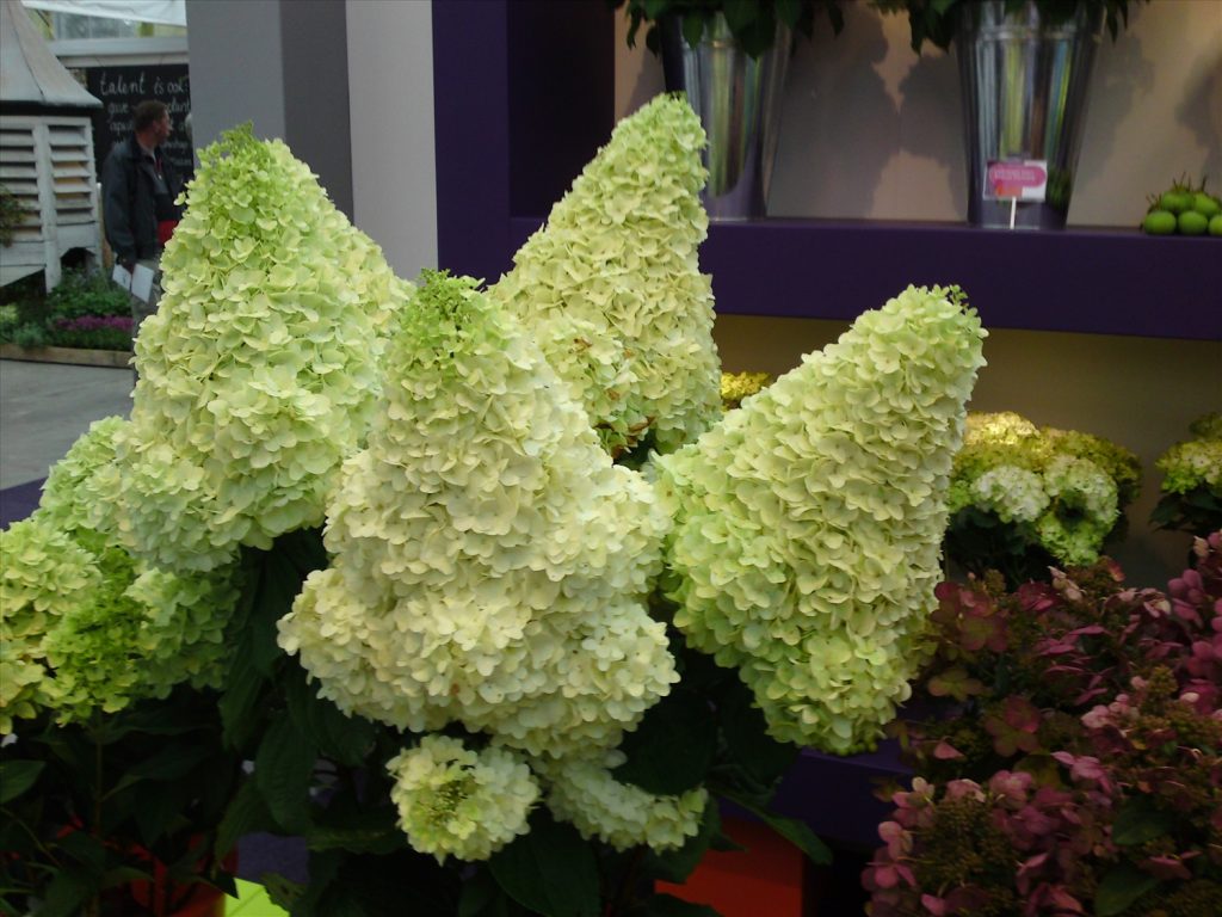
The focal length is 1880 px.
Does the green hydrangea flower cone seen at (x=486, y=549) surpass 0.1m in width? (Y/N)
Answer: Y
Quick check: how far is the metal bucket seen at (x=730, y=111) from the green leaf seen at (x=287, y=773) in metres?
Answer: 1.29m
